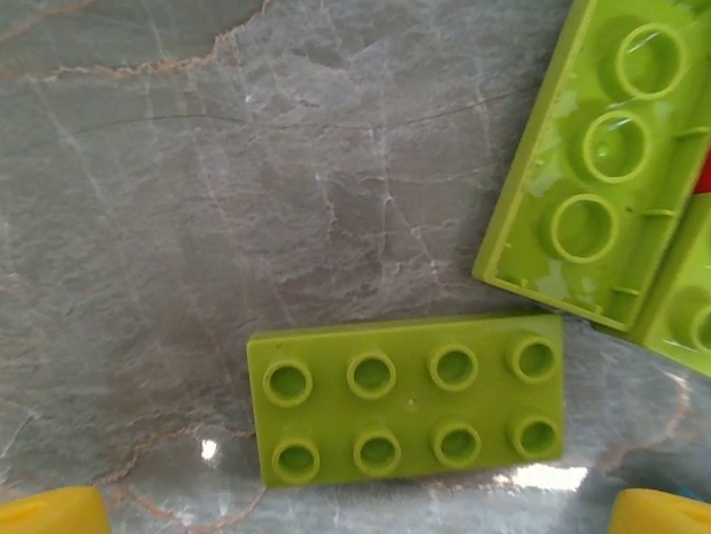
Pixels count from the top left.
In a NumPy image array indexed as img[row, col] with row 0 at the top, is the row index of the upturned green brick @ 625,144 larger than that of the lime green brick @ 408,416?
no

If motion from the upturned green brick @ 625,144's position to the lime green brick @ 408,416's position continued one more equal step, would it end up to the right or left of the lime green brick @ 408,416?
left

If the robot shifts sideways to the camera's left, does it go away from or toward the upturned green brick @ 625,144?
away from

